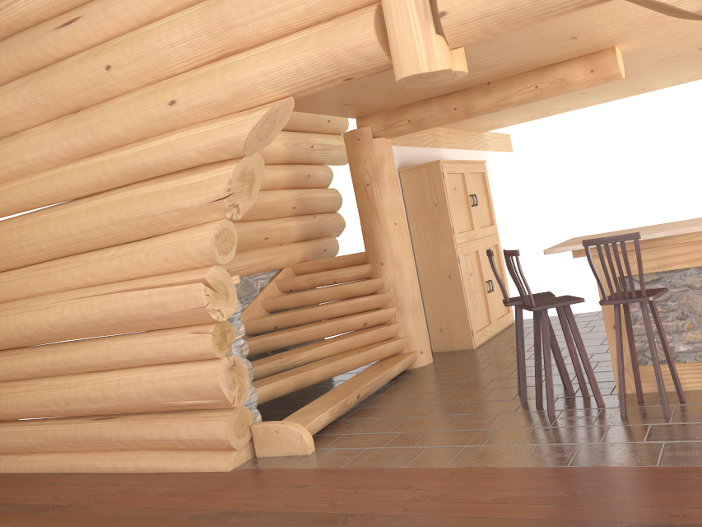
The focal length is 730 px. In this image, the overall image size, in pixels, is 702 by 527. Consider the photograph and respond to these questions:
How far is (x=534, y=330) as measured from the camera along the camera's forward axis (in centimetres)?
597

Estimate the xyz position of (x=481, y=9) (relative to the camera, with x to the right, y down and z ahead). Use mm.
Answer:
(809, -1571, 4489)

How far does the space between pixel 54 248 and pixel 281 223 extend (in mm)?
3038

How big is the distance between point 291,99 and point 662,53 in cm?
495

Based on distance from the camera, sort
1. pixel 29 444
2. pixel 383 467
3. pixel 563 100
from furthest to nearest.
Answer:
pixel 563 100
pixel 29 444
pixel 383 467

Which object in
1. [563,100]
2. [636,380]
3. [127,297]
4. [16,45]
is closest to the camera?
[636,380]

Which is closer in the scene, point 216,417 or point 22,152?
point 216,417

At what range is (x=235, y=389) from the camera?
5.88 m

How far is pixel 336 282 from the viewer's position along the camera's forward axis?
8.91 meters

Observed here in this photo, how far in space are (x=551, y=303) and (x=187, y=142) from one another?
3.13 metres

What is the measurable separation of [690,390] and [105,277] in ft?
16.2

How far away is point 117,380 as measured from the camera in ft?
20.9

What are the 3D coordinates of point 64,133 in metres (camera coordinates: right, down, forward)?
(-2.51, -1.14, 6.32)

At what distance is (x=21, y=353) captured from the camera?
23.0 ft

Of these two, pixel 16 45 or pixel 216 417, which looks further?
pixel 16 45

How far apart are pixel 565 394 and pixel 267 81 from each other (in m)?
3.59

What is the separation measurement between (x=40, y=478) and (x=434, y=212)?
17.5 feet

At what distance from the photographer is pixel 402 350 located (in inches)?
340

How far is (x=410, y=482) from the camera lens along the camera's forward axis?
15.8ft

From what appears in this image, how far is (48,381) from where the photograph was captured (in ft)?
22.5

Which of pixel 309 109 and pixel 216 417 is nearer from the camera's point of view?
pixel 216 417

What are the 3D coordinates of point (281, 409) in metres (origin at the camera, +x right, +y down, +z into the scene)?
(-0.73, 1.54, 7.72)

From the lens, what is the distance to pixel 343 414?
701 cm
